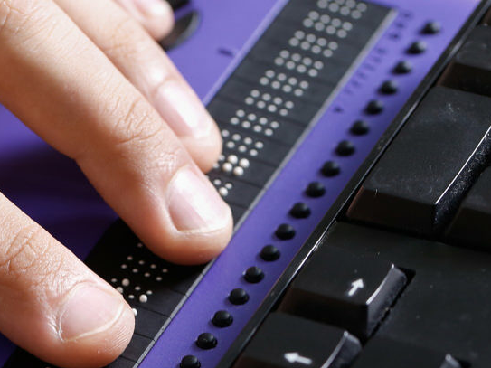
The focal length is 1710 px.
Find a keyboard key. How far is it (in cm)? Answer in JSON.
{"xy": [431, 162], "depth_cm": 30.2}
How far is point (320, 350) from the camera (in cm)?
27.7
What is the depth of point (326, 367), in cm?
27.5
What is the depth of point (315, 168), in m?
0.335
